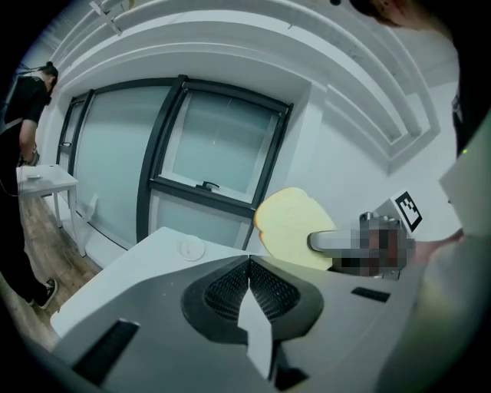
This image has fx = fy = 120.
<question>Point x=152, y=187 or the plate at x=190, y=249, farther from camera? Reply in plain English.</question>
<answer>That would be point x=152, y=187.</answer>
<question>Point x=229, y=152 or the bread at x=290, y=228, farther from camera? Reply in plain English.</question>
<answer>That would be point x=229, y=152.</answer>
<question>Point x=284, y=215 or point x=341, y=190, farther from camera? Reply in plain English.</question>
<answer>That would be point x=341, y=190.</answer>
<question>Point x=233, y=180 or point x=329, y=250, farther from camera? Reply in plain English.</question>
<answer>That would be point x=233, y=180.</answer>
<question>At what distance from the camera does point x=168, y=217 appear? Reply in plain English.</question>
<answer>The camera is 868 mm from point x=168, y=217.</answer>
<question>Can you estimate how far the plate at x=190, y=249 is from point x=341, y=190? Reply in plain English.</question>
<answer>~886 mm</answer>
<question>Kindly provide the distance between point x=284, y=215 and the bread at x=290, y=228. Reply in plain English.</question>
<answer>I'd say 20 mm.</answer>
